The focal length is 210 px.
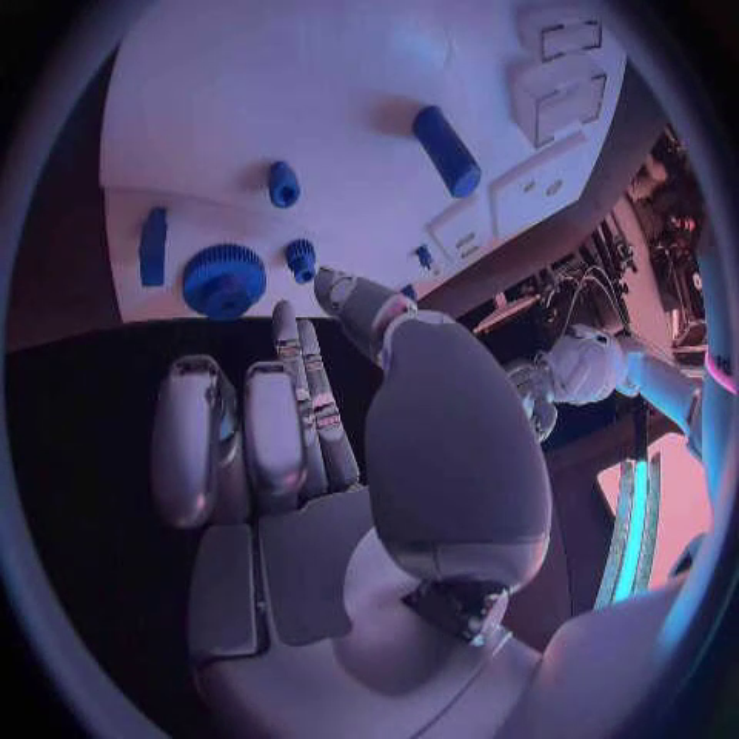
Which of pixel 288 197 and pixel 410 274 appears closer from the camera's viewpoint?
pixel 288 197

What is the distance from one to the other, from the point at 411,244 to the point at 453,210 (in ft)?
0.165

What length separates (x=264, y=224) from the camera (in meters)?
0.103

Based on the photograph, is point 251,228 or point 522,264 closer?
point 251,228

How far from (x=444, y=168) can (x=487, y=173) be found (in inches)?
4.15

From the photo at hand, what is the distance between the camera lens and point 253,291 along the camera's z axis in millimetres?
138

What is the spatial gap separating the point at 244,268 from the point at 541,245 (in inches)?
19.65

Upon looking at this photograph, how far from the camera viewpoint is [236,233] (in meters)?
0.101

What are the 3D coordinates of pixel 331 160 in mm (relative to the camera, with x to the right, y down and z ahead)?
(-16, -82, 82)

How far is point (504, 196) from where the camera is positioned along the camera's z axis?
14.4cm

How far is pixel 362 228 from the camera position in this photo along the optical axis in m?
0.146

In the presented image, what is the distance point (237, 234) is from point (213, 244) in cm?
1.7

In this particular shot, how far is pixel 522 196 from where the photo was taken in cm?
14.7

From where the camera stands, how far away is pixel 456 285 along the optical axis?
368mm

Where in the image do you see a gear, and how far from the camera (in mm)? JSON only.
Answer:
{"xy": [224, 279], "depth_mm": 114}

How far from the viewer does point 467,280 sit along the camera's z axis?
0.367 m

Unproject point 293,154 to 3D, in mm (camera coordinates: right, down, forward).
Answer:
(-32, -77, 71)

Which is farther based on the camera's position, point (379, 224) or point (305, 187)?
point (379, 224)
